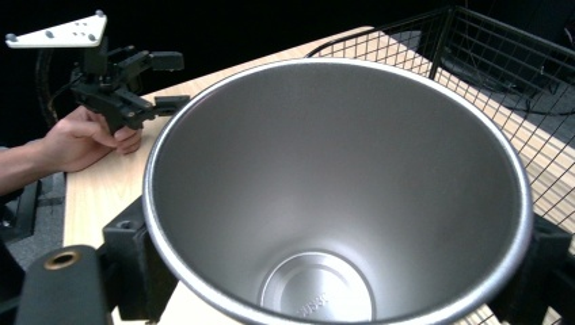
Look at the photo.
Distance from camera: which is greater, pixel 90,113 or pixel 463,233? It would be pixel 90,113.
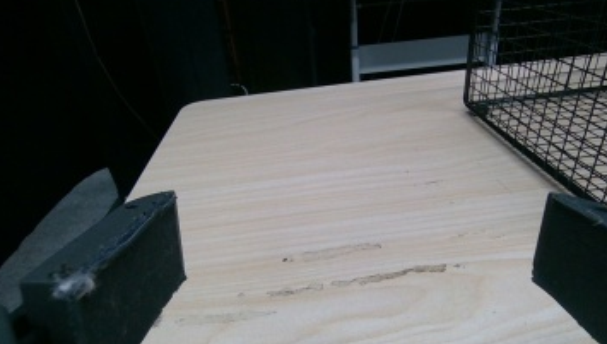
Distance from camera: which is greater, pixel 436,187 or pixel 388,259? It would be pixel 436,187.
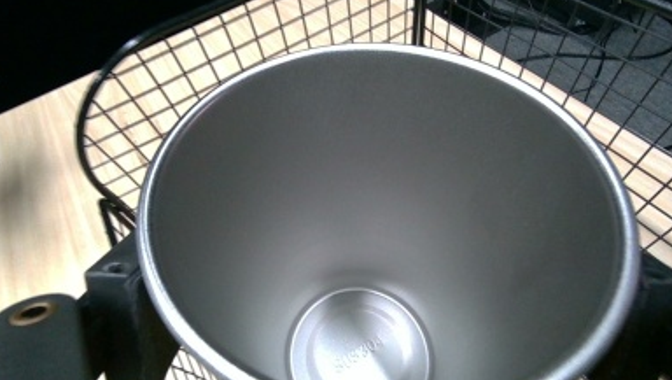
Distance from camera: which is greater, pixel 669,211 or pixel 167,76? It would be pixel 167,76.
